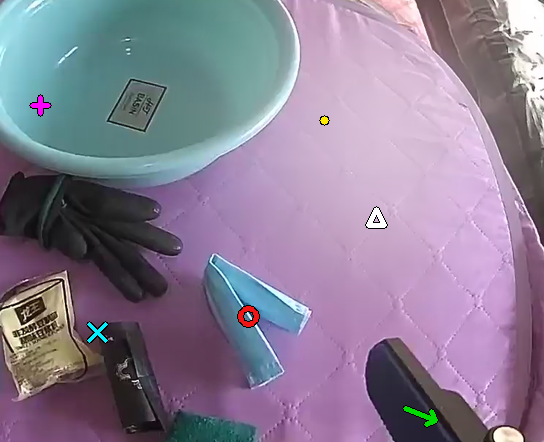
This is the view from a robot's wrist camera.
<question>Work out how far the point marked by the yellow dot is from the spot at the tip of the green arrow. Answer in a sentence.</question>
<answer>They're about 374 millimeters apart.</answer>
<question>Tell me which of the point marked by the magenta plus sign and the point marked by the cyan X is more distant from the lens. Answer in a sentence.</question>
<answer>That would be the point marked by the magenta plus sign.</answer>
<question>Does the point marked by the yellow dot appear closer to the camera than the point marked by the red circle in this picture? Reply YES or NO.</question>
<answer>NO.</answer>
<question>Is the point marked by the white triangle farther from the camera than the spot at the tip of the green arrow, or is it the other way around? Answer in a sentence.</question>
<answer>It would be the point marked by the white triangle.</answer>
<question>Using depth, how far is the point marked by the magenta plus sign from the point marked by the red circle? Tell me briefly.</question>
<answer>Looks like 268 millimeters.</answer>
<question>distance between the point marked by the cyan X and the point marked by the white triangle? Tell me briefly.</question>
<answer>About 249 millimeters.</answer>
